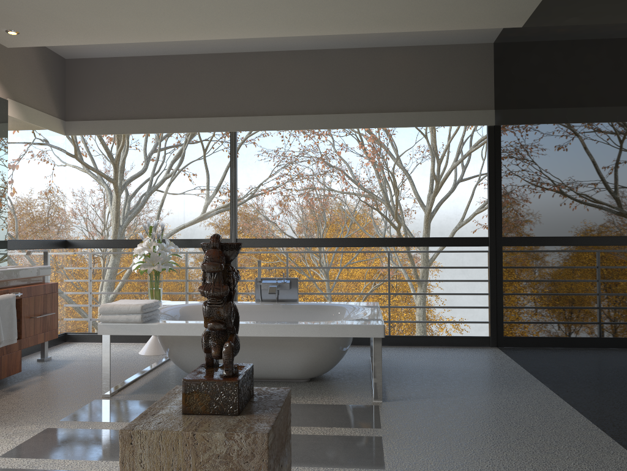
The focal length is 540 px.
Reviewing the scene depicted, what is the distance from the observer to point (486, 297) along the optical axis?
7219 mm

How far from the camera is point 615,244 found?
283 cm

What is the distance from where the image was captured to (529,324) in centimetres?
429

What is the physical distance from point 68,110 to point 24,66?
74 centimetres

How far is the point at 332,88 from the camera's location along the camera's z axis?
550 centimetres

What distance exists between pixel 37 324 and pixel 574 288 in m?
4.03

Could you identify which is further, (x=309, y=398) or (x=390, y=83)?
(x=390, y=83)

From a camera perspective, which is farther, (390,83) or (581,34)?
(390,83)

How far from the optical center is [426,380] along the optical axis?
4.09m

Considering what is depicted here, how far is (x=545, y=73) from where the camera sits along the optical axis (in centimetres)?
386

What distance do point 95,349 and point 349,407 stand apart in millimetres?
3056

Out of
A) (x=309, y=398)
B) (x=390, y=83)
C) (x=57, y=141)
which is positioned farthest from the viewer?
(x=57, y=141)

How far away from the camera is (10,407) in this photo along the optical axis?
3.49 m

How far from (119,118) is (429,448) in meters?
4.55

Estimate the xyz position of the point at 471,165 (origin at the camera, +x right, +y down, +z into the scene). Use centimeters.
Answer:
(216, -88, 743)

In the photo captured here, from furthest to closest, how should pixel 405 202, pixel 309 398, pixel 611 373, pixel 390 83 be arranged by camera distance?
pixel 405 202 > pixel 390 83 > pixel 309 398 > pixel 611 373

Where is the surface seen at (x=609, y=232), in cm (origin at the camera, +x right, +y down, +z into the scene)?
(158, 1, 289)

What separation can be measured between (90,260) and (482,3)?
27.9 ft

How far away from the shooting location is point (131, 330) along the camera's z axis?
370 centimetres

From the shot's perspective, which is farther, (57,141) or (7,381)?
(57,141)

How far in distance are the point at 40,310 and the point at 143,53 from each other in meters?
2.77

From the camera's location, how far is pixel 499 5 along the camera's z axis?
158 inches

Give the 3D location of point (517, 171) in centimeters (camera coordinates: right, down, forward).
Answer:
(172, -49, 458)
